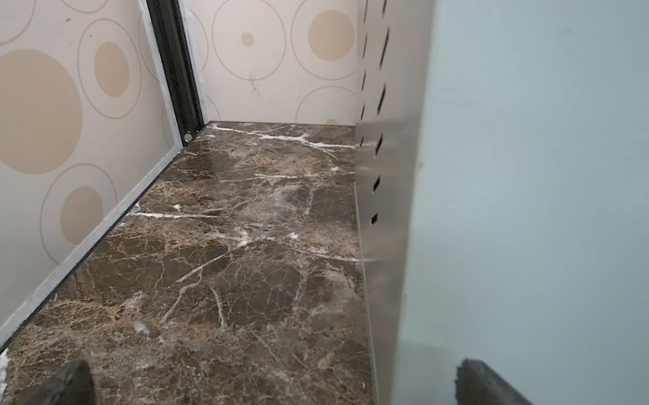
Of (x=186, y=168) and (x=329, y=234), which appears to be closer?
(x=329, y=234)

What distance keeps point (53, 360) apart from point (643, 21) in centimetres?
30.9

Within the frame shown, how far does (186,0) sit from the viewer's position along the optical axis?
0.452m

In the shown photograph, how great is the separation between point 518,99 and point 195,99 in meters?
0.497

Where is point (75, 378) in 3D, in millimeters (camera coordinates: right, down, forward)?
(-58, 38, 82)

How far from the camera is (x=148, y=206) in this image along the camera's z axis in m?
0.351

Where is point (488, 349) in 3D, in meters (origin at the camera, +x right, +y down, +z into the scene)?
(0.053, 0.045, 0.137)

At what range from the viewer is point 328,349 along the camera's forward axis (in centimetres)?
23.6

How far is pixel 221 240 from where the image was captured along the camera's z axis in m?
0.313

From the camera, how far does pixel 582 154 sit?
98 millimetres

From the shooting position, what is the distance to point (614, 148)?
0.097 m

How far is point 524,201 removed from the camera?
0.348ft

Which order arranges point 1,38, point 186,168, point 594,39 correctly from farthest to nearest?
point 186,168
point 1,38
point 594,39

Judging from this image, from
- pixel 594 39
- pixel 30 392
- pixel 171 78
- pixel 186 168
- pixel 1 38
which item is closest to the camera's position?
pixel 594 39

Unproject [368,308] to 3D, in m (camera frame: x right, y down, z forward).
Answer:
(0.026, 0.061, 0.243)

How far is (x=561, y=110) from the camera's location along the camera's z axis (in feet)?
0.301

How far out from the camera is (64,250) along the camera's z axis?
0.347 meters

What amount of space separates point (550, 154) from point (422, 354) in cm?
7.6

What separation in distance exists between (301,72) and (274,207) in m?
0.216

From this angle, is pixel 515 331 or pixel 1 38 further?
pixel 1 38

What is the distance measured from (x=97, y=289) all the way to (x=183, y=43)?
0.329 meters

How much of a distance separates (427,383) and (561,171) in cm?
8.5
